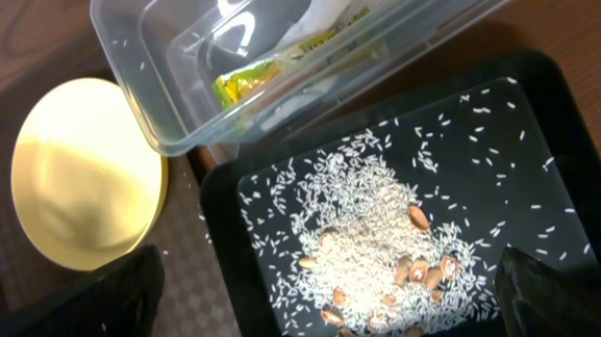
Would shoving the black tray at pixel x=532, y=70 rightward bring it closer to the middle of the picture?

No.

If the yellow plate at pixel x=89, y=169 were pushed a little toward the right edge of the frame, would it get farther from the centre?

No.

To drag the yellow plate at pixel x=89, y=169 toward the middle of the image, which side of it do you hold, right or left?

Right.

